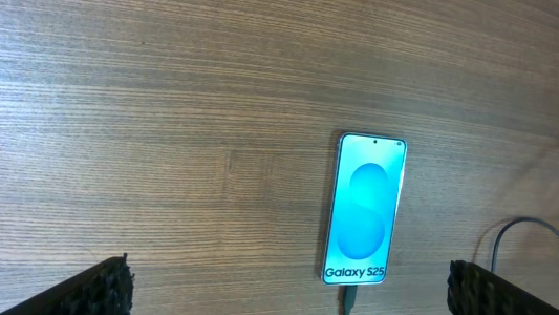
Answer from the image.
Along the viewing direction, how far away is the point at <236, 39>?
A: 28.0 cm B: 12.3 cm C: 8.2 cm D: 18.6 cm
Answer: A: 28.0 cm
Checking: how far is the point at <148, 265> from my camera right now?
A: 28.5 cm B: 8.5 cm C: 19.0 cm D: 12.7 cm
Answer: A: 28.5 cm
Checking: how far is the point at <340, 40> from my camera right now?
A: 30.2 cm B: 9.4 cm C: 16.8 cm D: 5.2 cm
Answer: A: 30.2 cm
The point at <227, 27> closer than 20 cm to the lens?
A: No B: Yes
Answer: A: No
Let me know the depth of the point at <236, 97>.
A: 28.6 cm B: 51.3 cm C: 15.9 cm
Answer: A: 28.6 cm
What's the distance from my viewpoint to the point at <74, 189>?
A: 14.4 cm B: 26.4 cm
Answer: B: 26.4 cm
